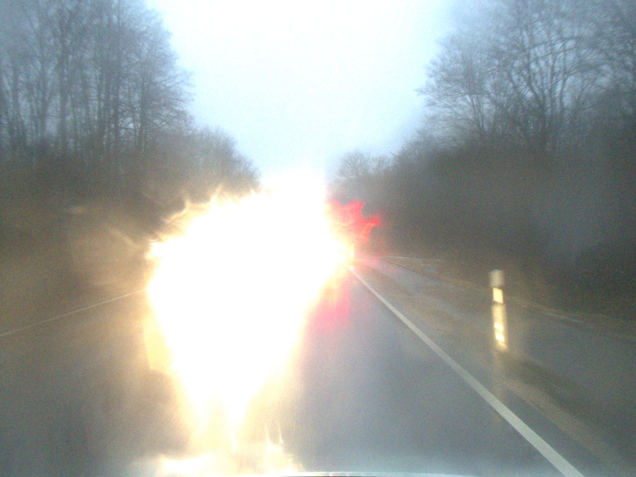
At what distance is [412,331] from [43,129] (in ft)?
87.2

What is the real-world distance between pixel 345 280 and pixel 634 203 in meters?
10.3

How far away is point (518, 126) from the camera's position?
33318 mm

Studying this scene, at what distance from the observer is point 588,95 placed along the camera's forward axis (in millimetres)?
20915

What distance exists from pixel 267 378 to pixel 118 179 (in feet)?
86.9

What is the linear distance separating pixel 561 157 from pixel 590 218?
11443mm

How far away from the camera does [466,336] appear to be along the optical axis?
34.3 ft

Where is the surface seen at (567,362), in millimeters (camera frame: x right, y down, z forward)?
(3312, 1571, 8455)

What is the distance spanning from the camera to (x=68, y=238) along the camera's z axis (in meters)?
35.5

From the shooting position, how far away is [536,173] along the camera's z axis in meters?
33.7

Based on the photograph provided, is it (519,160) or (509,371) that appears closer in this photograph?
(509,371)

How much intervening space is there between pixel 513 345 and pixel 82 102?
1133 inches

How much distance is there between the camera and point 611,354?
9.15 meters

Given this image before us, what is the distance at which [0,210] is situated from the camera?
28.9 metres

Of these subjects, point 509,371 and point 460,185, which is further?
point 460,185

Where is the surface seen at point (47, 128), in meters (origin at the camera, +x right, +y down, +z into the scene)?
(-13.23, -5.15, 31.66)

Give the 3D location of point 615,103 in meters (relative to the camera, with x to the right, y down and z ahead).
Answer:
(10.18, -4.40, 21.78)

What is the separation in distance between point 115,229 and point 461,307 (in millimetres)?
38634

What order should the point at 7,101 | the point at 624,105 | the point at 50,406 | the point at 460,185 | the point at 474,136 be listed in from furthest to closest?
the point at 460,185 → the point at 474,136 → the point at 7,101 → the point at 624,105 → the point at 50,406

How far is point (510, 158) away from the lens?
3364 cm

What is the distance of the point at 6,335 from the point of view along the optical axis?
1067 cm

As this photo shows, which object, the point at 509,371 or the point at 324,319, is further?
the point at 324,319

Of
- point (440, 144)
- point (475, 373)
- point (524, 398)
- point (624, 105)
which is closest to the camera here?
point (524, 398)
